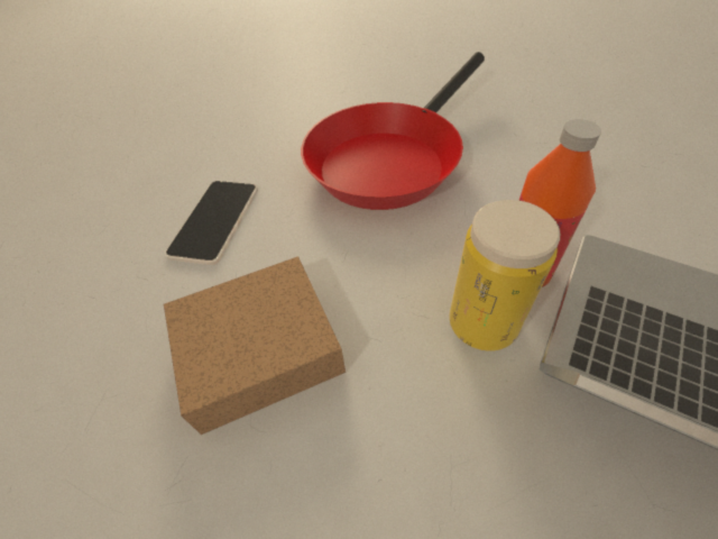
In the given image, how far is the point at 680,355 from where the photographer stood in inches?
16.06

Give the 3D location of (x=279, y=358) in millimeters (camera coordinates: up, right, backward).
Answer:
(-84, -74, -384)

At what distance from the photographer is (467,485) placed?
355 millimetres

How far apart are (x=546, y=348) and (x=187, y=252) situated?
1.469ft

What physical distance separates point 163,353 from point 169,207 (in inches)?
9.92

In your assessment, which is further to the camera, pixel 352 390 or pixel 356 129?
pixel 356 129

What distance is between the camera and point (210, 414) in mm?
374

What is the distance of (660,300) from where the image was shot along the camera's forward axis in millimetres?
450

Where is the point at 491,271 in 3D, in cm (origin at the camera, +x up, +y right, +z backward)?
(-0.1, 11.0, -33.7)

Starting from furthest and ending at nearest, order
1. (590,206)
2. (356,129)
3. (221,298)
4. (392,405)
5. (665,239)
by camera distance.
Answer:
(356,129), (590,206), (665,239), (221,298), (392,405)

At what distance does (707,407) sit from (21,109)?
3.896 feet

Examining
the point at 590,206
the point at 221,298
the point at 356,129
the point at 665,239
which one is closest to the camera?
the point at 221,298

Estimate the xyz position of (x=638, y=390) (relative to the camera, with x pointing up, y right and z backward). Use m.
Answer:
(-0.114, 0.265, -0.387)

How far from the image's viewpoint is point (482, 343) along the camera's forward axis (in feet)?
1.37

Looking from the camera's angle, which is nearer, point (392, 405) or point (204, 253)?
point (392, 405)

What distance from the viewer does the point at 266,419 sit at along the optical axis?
0.40 meters

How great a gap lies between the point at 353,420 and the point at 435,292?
7.01 inches

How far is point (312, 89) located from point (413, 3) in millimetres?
495

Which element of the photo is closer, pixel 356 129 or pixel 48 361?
pixel 48 361

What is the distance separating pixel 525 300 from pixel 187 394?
12.30 inches

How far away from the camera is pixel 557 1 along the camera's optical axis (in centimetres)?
104.2

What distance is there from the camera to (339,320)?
469 millimetres

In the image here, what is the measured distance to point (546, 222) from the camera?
341 mm
